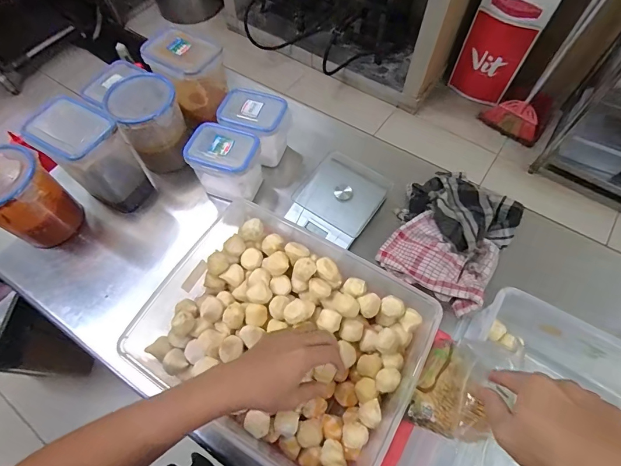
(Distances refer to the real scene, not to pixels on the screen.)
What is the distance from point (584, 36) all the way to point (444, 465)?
1.822 m

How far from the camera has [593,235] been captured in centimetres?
160.2

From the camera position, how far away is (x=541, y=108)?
1698mm

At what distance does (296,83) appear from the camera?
6.913 ft

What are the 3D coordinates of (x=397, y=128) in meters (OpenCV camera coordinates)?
(0.462, -0.558, 1.864)

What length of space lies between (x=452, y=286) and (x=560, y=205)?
56.24 inches

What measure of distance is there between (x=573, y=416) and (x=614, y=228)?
173.7 centimetres

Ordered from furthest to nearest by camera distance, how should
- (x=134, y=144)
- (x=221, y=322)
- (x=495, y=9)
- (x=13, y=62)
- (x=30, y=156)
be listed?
1. (x=13, y=62)
2. (x=495, y=9)
3. (x=134, y=144)
4. (x=30, y=156)
5. (x=221, y=322)

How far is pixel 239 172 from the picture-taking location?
612 millimetres

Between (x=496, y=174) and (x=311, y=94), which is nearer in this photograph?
(x=496, y=174)

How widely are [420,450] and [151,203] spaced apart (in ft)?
2.204

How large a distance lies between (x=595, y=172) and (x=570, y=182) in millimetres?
94

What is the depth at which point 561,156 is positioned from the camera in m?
1.516

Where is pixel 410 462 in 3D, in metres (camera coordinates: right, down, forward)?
(0.142, 0.325, 0.493)

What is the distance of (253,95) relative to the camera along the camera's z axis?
68.4 centimetres

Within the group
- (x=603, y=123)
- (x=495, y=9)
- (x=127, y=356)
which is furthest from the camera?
(x=495, y=9)

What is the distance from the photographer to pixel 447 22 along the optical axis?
1638 millimetres

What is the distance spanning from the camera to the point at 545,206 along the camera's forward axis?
1669mm

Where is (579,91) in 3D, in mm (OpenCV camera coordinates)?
(1293, -682, 1679)

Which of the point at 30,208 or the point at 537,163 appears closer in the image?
the point at 30,208

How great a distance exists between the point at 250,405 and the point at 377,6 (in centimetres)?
194.9

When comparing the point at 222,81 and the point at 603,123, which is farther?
the point at 603,123

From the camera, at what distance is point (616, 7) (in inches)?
55.17
